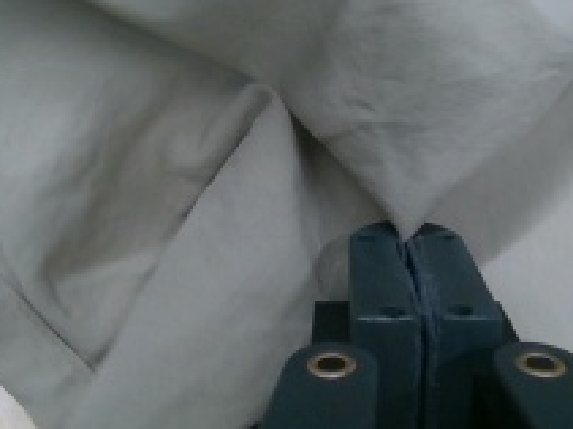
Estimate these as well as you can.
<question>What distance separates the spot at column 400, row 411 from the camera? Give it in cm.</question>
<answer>Roughly 8.0 cm.</answer>
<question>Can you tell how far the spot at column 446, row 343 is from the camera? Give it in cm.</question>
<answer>I'd say 7.9 cm.</answer>
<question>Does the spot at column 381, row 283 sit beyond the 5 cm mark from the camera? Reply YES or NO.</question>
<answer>YES.</answer>
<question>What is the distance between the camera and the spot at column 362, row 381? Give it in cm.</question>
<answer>7.0 cm or so.</answer>
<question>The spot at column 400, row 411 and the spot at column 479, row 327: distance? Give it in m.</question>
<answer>Somewhere around 0.016 m.</answer>
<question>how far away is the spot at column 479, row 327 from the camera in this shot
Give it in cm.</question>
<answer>Roughly 7.9 cm from the viewpoint.</answer>
